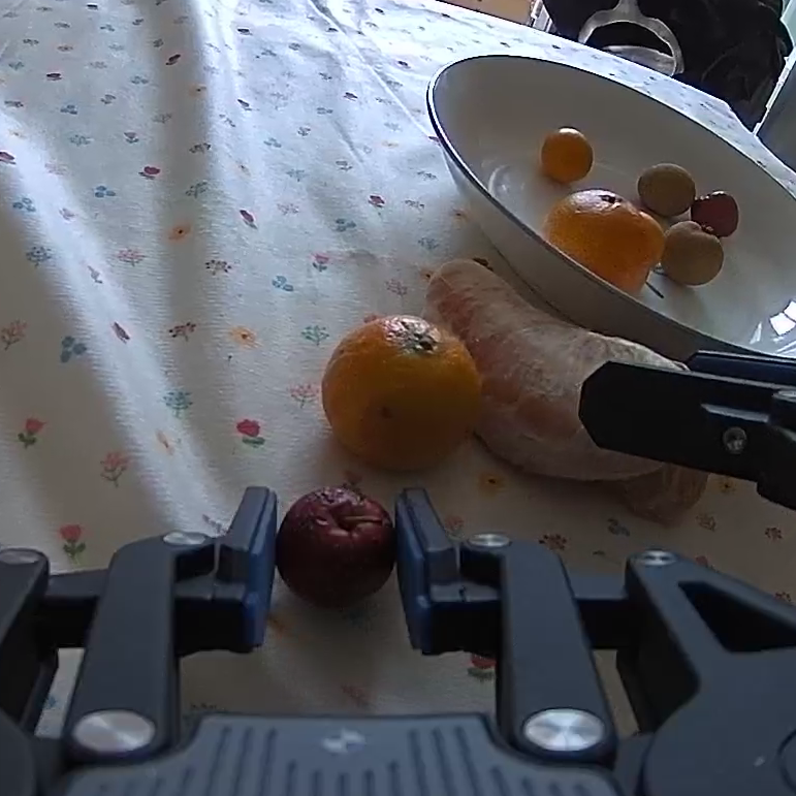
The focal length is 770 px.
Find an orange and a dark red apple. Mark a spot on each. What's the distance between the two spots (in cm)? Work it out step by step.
Orange: pixel (402, 383), depth ~ 17.9 cm
Dark red apple: pixel (333, 555), depth ~ 13.0 cm
Gap across the image ~ 3.1 cm
Depth gap = 17.9 - 13.0 = 4.9 cm
Total distance = sqrt(gap across the image**2 + depth gap**2) = sqrt(3.1**2 + 4.9**2) = 5.8 cm
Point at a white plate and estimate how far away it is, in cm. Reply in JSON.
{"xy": [787, 294], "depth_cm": 30.3}
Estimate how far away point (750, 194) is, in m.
0.342
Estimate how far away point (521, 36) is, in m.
0.516
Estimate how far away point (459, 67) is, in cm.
31.3
